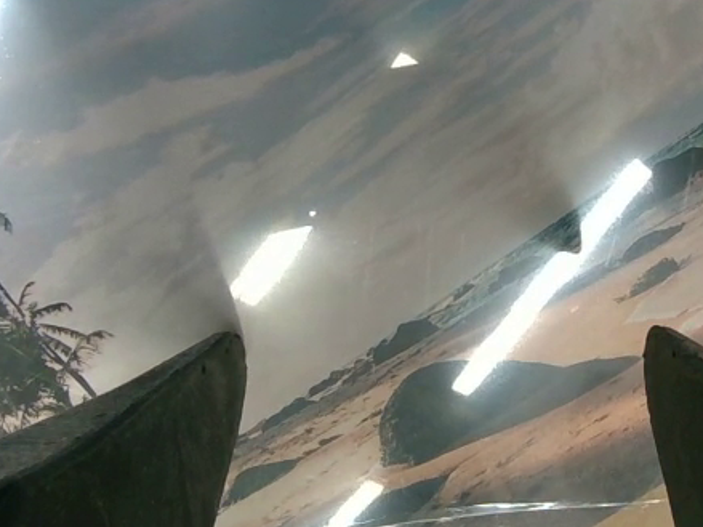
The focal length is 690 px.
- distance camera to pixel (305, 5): 120 millimeters
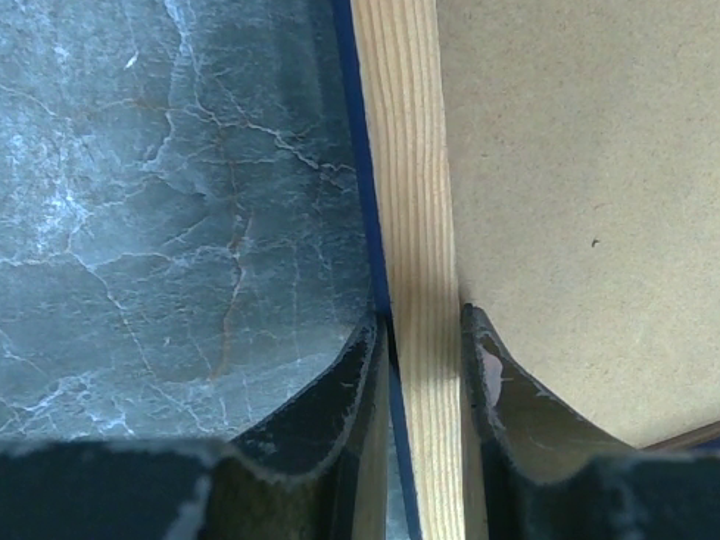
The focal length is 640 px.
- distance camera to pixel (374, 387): 98 millimeters
